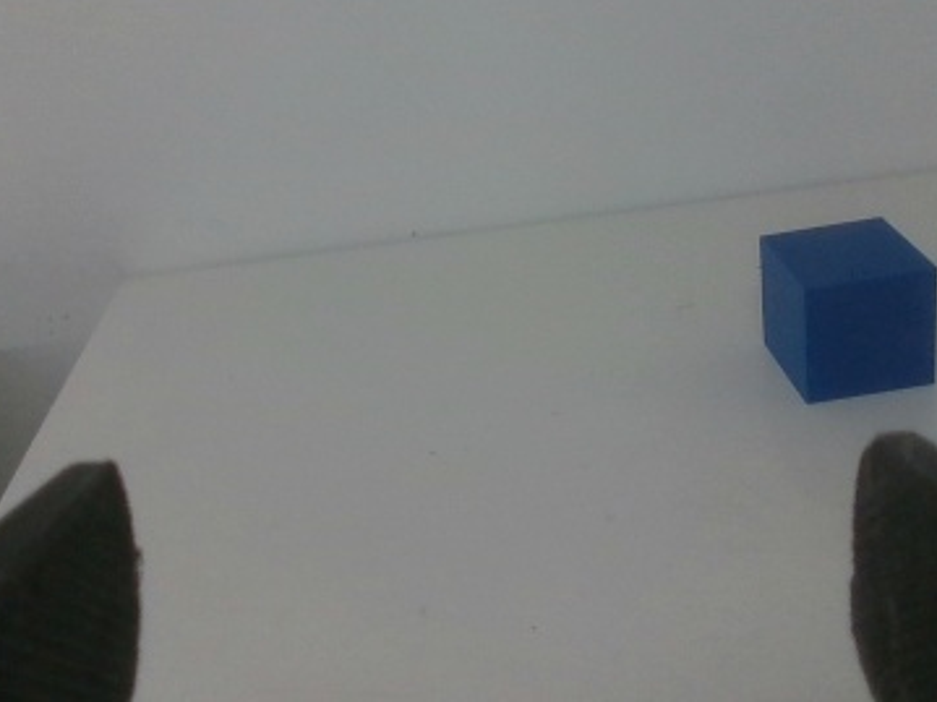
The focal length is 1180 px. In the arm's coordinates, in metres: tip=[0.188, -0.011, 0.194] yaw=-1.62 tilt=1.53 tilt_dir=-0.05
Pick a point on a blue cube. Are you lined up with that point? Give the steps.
Blue cube: at (852, 309)
Going straight down, the gripper lands: below the picture
Offset right in the picture ≈ 0.121 m
Offset up in the picture ≈ 0.281 m
Picture right, in the arm's axes = (cos(yaw), sin(yaw)) = (cos(-1.62), sin(-1.62)) = (-0.049, -0.999)
Picture up, in the arm's axes = (-sin(yaw), cos(yaw)) = (0.999, -0.049)
Move = offset right × picture right + offset up × picture up = 0.121 × (-0.049, -0.999) + 0.281 × (0.999, -0.049) = (0.275, -0.135) m
Target = tip + move = (0.188, -0.011) + (0.275, -0.135) = (0.463, -0.146) m
Length of the move = √(0.275² + (-0.135)²) = 0.306 m
Lined up (within 0.02 m)? 0.306 ≥ 0.02, so no
